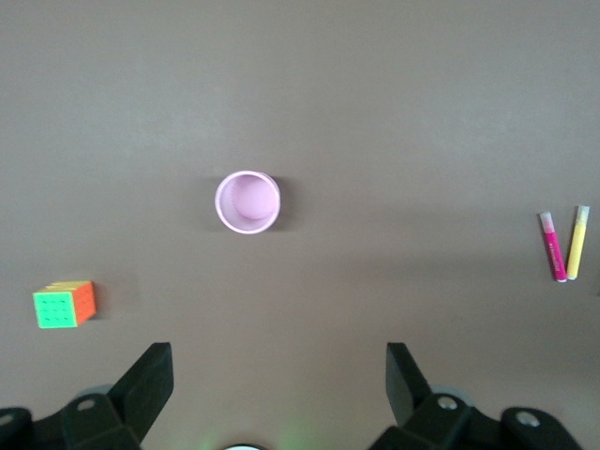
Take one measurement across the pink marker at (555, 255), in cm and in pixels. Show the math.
Actual size ≈ 12.9 cm
Opposite edges: (544, 212), (562, 281)
Size in the image = √((562 - 544)² + (281 - 212)²) = 71 px
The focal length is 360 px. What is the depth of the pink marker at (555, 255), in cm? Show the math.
Distance from the camera = focal length × actual size / size in the image = 360 × 12.9 / 71 = 65.4 cm
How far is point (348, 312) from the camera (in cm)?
64.9
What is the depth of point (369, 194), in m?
0.61
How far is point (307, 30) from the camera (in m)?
0.56
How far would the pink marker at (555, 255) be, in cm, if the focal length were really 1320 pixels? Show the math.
Distance from the camera = focal length × actual size / size in the image = 1320 × 12.9 / 71 = 239.8 cm
